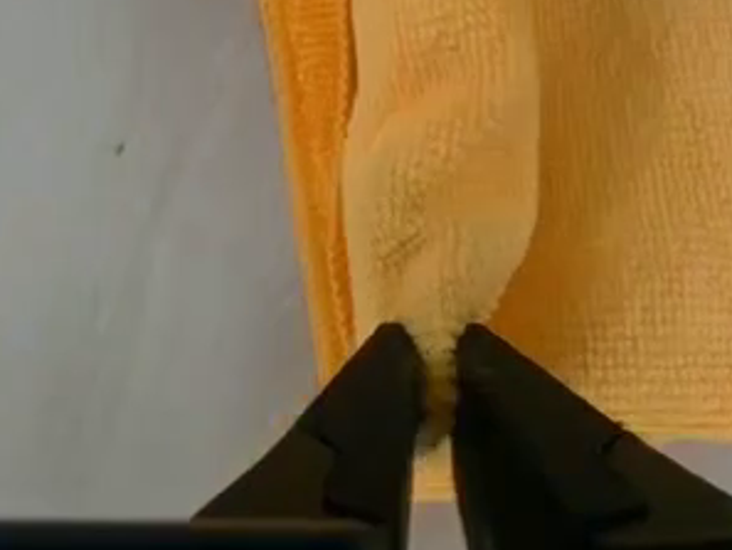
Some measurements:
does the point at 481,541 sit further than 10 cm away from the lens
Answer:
nope
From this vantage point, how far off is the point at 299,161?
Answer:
roughly 14.2 cm
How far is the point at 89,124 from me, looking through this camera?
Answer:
roughly 14.9 cm
